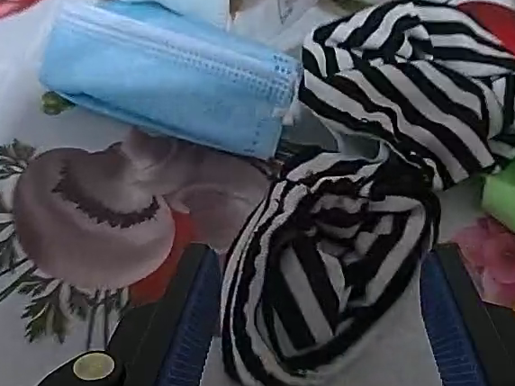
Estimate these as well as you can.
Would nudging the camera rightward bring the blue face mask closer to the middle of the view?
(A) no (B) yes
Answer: A
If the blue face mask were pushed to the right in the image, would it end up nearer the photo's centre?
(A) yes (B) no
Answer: A
